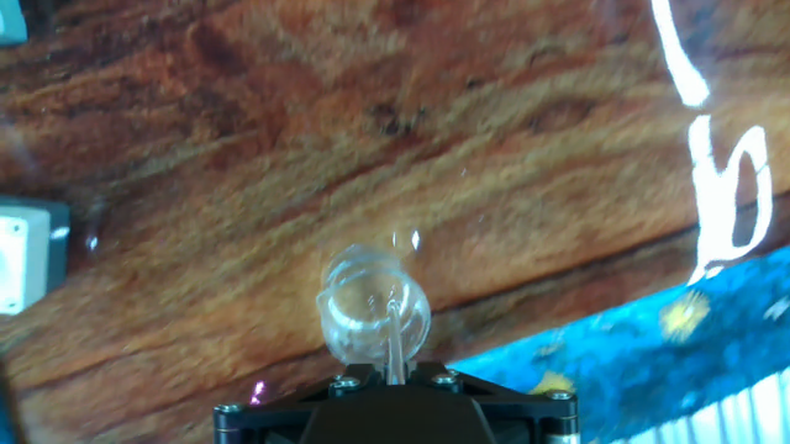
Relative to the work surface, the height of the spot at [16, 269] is 3.4 inches.
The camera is 20.7 inches above the work surface.
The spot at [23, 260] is 3.3 inches above the work surface.
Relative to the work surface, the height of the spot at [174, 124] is 0.0 inches.
